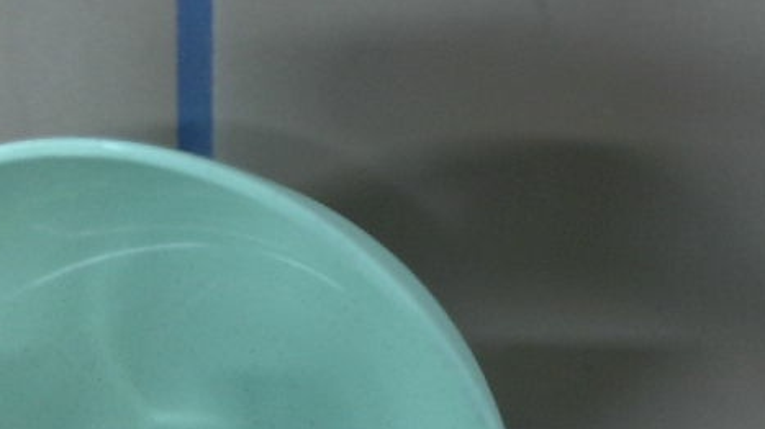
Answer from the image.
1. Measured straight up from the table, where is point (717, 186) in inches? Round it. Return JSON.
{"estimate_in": 0}
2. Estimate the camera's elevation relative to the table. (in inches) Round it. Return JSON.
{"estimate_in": 8}
